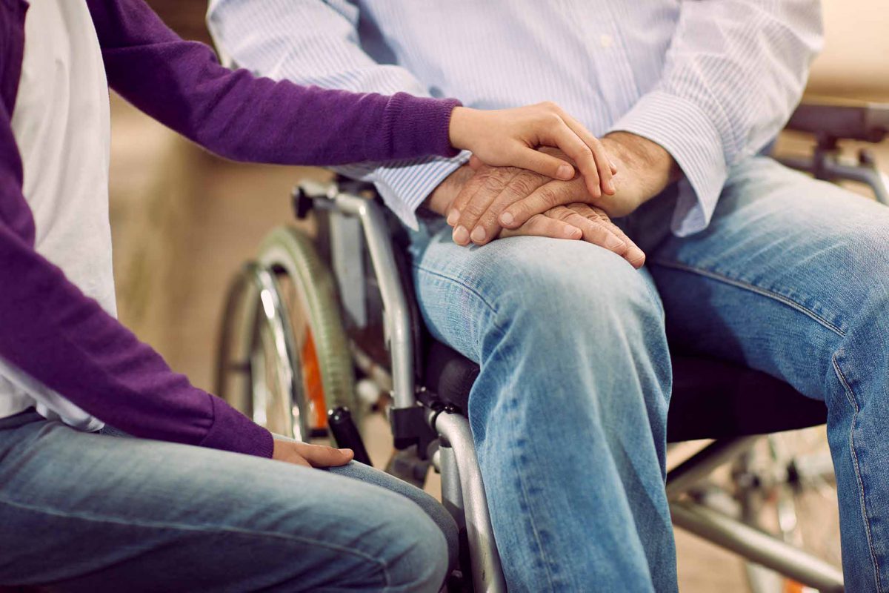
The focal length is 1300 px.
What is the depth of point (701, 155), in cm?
117.2
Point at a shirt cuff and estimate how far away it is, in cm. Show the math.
Pixel: (685, 151)
Endpoints: (655, 90), (708, 222)
Size in pixels = √((708 − 655)² + (222 − 90)²) = 142 px
Real size ≈ 12.8 cm
Depth = focal length × real size ÷ size in pixels = 1300 × 12.8 ÷ 142 = 117.2 cm
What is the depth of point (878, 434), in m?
1.028
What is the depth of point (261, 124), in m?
1.107
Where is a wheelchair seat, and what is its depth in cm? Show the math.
Pixel: (690, 402)
Endpoints: (427, 373), (825, 409)
Size in pixels = √((825 − 427)² + (409 − 373)²) = 400 px
Real size ≈ 34.1 cm
Depth = focal length × real size ÷ size in pixels = 1300 × 34.1 ÷ 400 = 110.8 cm
